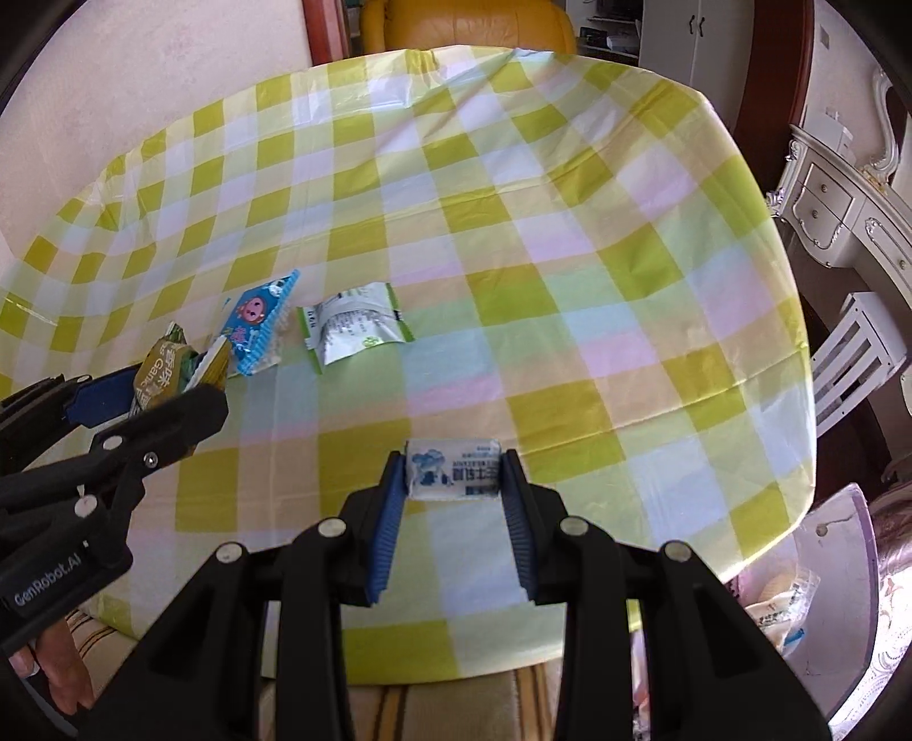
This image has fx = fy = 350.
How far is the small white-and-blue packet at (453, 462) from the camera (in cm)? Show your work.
True span ≈ 2.1 cm
Endpoints: (453, 439), (453, 500)
Apparent span = 500 − 439 = 61 px
Distance = focal length × true span ÷ apparent span = 350 × 2.1 ÷ 61 = 12.0 cm
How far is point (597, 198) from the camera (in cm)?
26.9
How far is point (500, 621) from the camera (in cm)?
13.5
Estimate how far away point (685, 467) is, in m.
0.169
